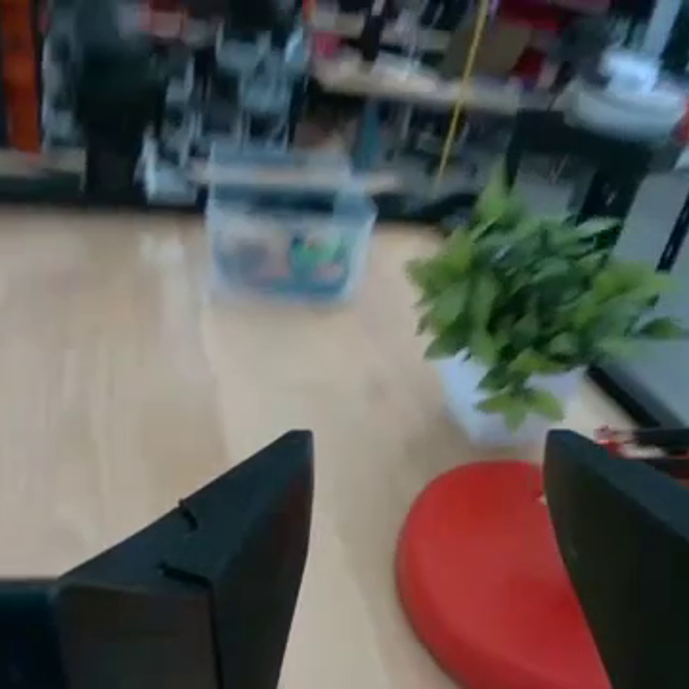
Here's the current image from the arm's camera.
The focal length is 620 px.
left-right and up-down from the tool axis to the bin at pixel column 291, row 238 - left: 7.4 cm, down: 3.9 cm
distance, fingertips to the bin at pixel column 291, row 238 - 42.2 cm
